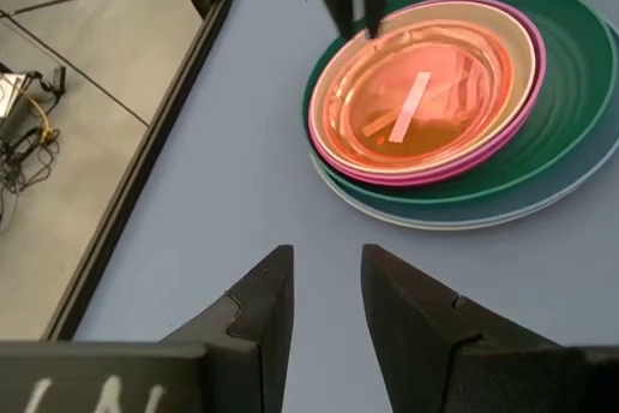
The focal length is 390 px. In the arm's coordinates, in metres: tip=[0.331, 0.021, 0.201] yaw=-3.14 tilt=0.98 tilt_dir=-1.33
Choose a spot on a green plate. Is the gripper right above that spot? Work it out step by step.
Green plate: at (580, 83)
Going straight down, the gripper lands at: (404, 381)
Error right in the image ≈ 0.164 m
Error up in the image ≈ 0.189 m
Image right, in the arm's axes = (cos(yaw), sin(yaw)) = (cos(-3.14), sin(-3.14)) = (-1.000, -0.002)
Image up, in the arm's axes = (-sin(yaw), cos(yaw)) = (0.002, -1.000)
Move = error right * image right + error up * image up = 0.164 * (-1.000, -0.002) + 0.189 * (0.002, -1.000) = (-0.164, -0.189) m
Target = tip + move = (0.331, 0.021) + (-0.164, -0.189) = (0.167, -0.168) m
Distance to move = sqrt((-0.164)^2 + (-0.189)^2) = 0.250 m
Lined up (within 0.02 m)? 0.250 >= 0.02, so no
